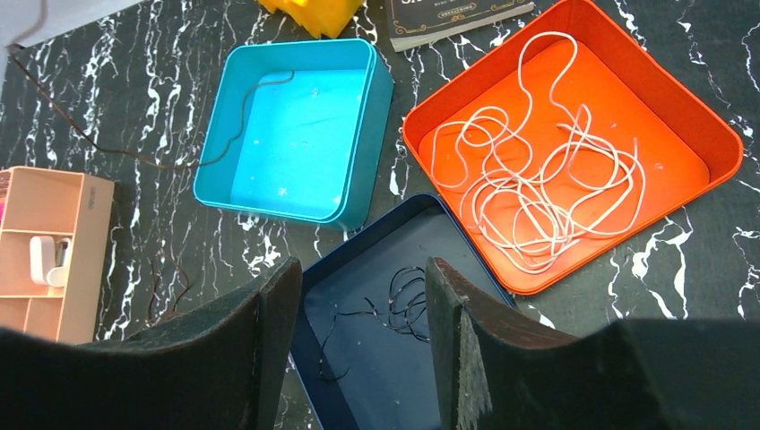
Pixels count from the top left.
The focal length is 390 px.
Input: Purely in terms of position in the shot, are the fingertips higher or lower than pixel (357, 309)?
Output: higher
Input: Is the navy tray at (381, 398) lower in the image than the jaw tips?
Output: yes
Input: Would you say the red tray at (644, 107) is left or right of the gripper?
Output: right
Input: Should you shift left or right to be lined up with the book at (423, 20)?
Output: right
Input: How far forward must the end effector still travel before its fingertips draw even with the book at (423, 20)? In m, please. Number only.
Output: 0.339
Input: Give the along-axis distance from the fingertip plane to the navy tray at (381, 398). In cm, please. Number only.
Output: 2.0
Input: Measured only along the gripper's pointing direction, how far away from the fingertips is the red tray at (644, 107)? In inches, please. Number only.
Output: 7.7
